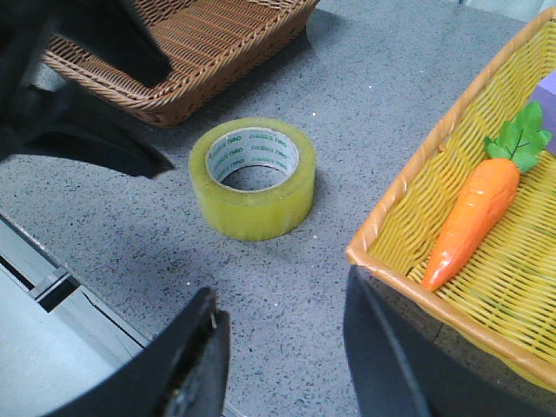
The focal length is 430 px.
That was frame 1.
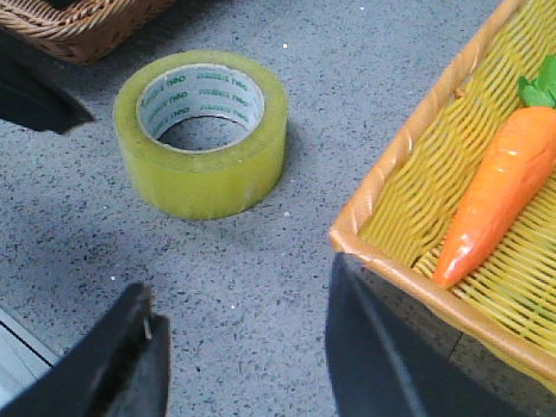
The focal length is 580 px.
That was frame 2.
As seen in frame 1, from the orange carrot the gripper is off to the left.
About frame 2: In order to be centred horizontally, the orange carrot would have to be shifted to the left.
